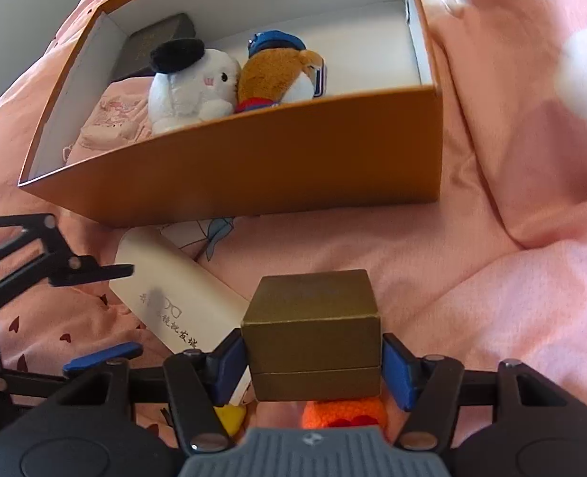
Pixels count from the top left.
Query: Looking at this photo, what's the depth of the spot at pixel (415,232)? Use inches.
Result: Its depth is about 8.1 inches.
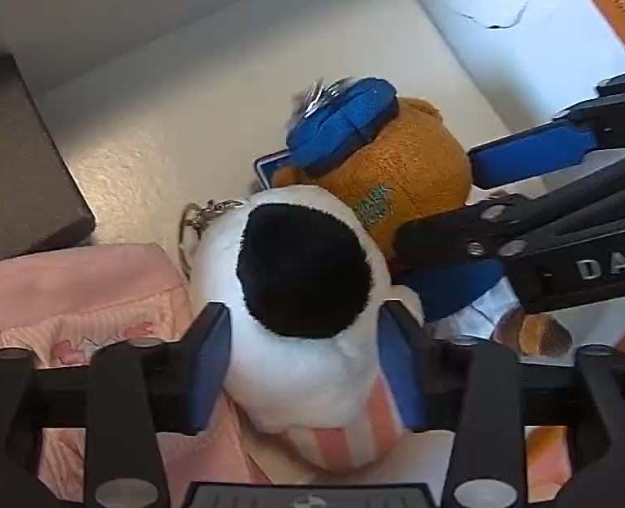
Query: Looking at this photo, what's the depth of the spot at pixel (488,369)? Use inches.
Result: Its depth is about 3.7 inches.
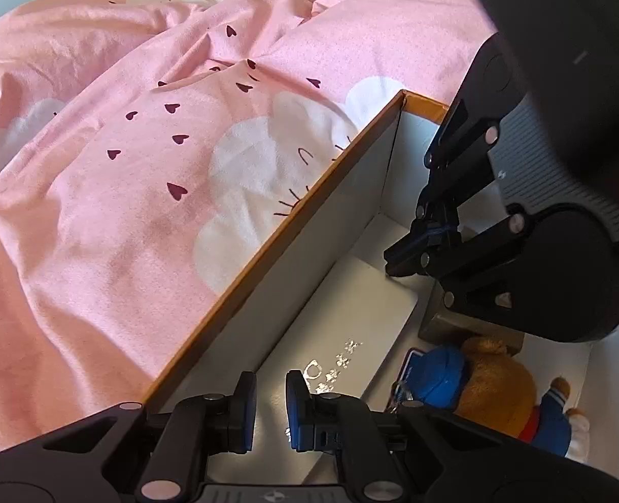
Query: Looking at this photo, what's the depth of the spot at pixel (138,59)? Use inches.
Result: Its depth is about 12.4 inches.
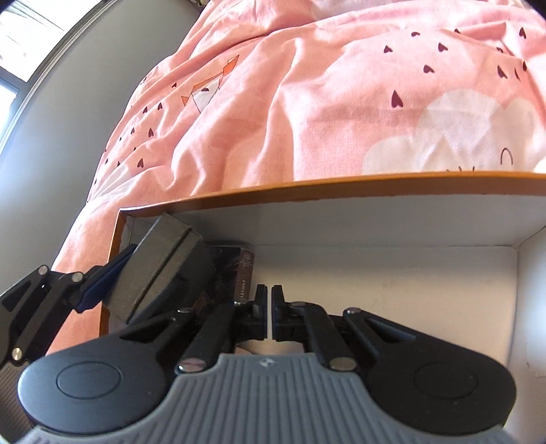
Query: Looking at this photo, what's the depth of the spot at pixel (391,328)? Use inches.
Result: Its depth is about 3.0 inches.
